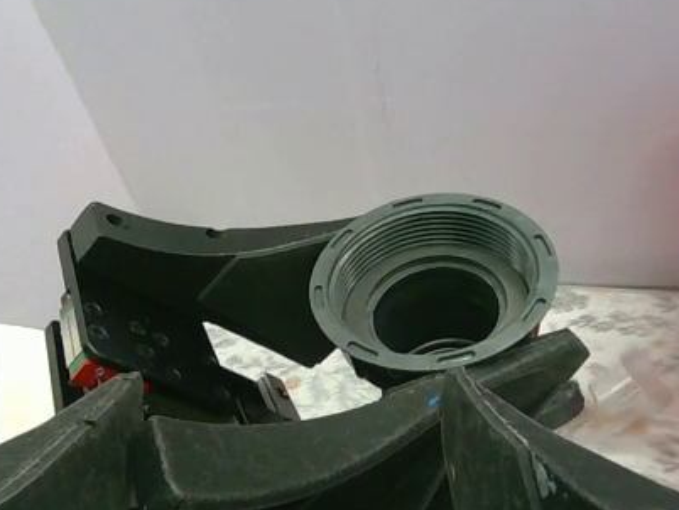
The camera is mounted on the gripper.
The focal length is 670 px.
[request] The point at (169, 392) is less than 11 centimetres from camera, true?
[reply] No
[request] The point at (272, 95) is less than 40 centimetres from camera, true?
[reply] No
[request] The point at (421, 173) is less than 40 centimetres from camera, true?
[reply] No
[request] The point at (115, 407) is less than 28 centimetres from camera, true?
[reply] Yes
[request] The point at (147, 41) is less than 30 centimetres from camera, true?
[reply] No
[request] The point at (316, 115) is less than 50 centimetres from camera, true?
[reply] No
